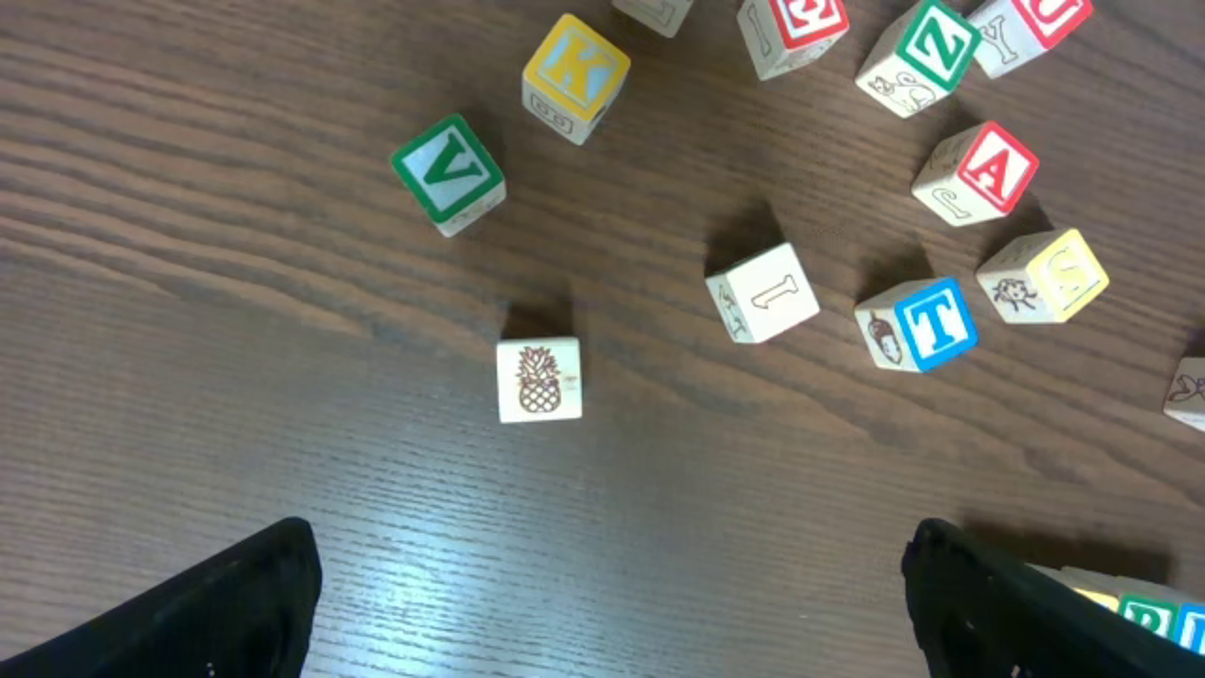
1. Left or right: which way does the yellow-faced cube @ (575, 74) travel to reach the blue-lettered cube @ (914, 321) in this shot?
right
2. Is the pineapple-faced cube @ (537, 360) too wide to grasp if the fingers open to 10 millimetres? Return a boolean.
True
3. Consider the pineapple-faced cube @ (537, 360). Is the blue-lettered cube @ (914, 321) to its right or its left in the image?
right
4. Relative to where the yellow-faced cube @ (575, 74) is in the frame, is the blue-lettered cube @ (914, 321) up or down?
down
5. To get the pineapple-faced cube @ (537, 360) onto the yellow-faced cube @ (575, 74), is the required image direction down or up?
up
